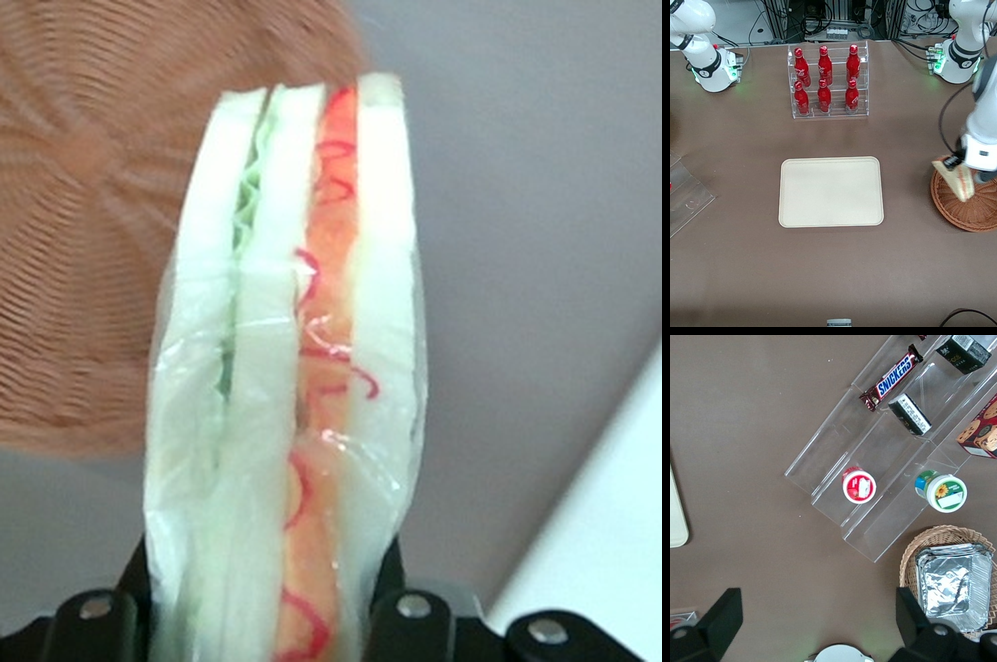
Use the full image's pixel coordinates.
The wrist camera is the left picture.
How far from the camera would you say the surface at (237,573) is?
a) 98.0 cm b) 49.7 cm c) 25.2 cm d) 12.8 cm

d) 12.8 cm

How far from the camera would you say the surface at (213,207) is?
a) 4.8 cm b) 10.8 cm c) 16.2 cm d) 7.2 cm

c) 16.2 cm

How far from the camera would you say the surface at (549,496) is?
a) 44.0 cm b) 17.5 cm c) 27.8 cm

a) 44.0 cm

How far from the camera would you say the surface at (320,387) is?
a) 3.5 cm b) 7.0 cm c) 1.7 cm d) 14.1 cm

d) 14.1 cm

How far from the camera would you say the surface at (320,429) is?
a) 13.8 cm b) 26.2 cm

a) 13.8 cm

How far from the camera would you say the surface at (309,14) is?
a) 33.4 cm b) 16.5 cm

a) 33.4 cm

